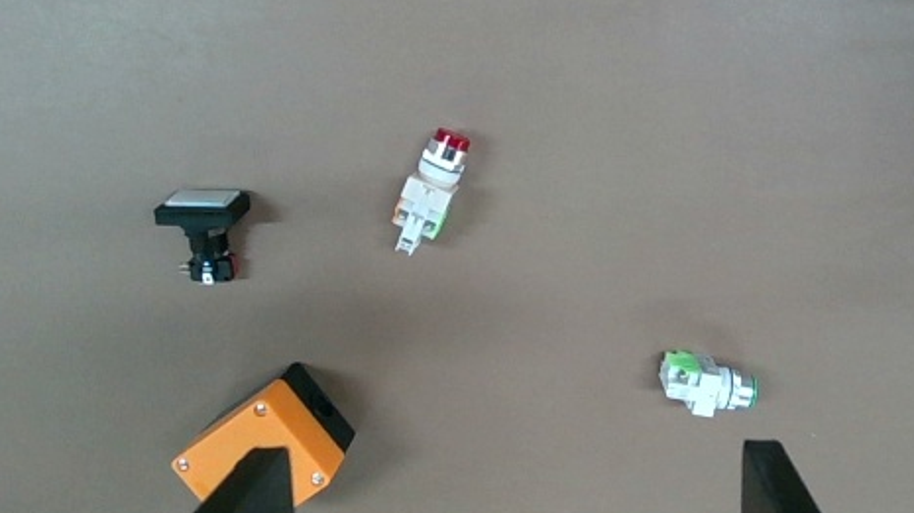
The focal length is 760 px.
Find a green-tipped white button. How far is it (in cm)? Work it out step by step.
Pixel: (706, 382)
Endpoints: (659, 367), (751, 408)
Span in the image = sqrt((751 - 659)^2 + (408 - 367)^2) = 101 px
Real span: about 7.0 cm
Depth = focal length * real span / span in the image = 760 * 7.0 / 101 = 52.7 cm
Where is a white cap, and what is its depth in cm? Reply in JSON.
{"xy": [201, 227], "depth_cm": 49.2}
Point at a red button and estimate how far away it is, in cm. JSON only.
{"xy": [431, 187], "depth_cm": 49.2}
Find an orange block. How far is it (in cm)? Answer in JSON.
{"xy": [260, 431], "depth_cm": 48.4}
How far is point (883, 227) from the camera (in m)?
0.529
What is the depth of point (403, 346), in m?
0.541
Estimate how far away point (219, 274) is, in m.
0.516
